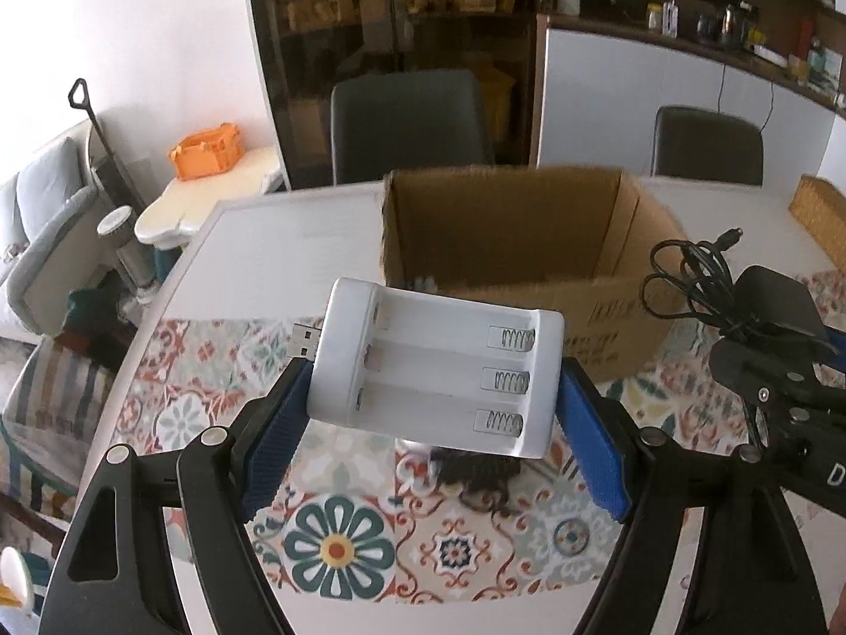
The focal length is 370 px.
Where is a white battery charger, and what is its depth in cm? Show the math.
Position in the image: (437, 366)
Endpoints: (425, 444), (449, 298)
Apparent size = √((449 − 425)² + (444 − 298)²) = 148 px
True size ≈ 4.6 cm
Distance = focal length × true size / apparent size = 370 × 4.6 / 148 = 11.5 cm
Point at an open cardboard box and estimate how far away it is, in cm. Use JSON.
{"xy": [516, 242], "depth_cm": 37.6}
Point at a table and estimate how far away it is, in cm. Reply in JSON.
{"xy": [341, 532], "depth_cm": 23.2}
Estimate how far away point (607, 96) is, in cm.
92.8
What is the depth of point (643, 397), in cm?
30.5
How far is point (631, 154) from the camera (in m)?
1.044
